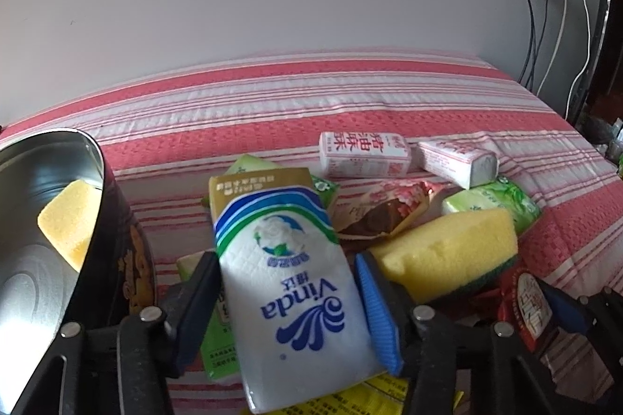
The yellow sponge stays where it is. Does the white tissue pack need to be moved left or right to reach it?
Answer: left
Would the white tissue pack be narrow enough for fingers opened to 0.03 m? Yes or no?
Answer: no
